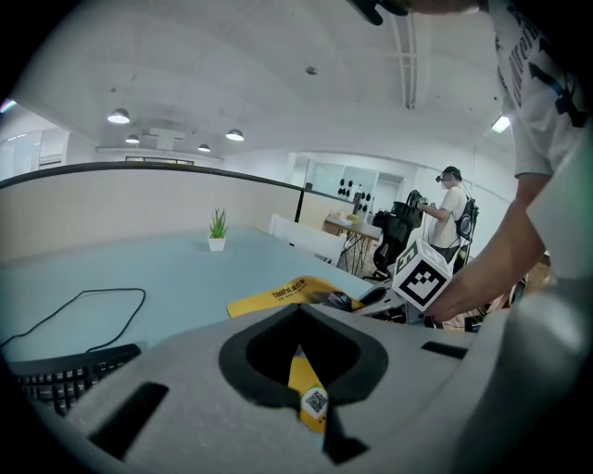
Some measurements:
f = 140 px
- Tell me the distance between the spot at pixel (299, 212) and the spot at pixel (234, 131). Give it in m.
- Roughly 3.889m
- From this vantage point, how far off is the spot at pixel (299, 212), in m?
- Roughly 1.109m
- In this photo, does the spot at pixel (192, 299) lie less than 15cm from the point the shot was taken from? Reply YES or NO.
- NO
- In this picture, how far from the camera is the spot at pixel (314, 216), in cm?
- Roughly 133.5cm
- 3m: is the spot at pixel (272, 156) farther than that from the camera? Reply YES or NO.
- YES
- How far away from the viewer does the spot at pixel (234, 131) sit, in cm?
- Roughly 323.9cm
